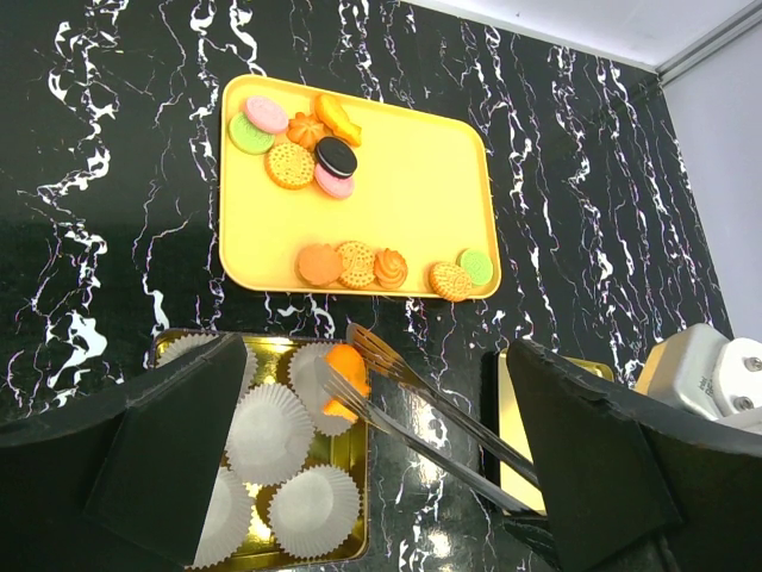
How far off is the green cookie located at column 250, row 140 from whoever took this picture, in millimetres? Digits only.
444
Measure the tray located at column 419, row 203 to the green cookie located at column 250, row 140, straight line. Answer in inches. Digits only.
7.5
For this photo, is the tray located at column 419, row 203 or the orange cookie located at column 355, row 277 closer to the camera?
orange cookie
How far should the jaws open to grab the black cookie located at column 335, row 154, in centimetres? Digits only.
4.6
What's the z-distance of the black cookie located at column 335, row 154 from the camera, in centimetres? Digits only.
46.5
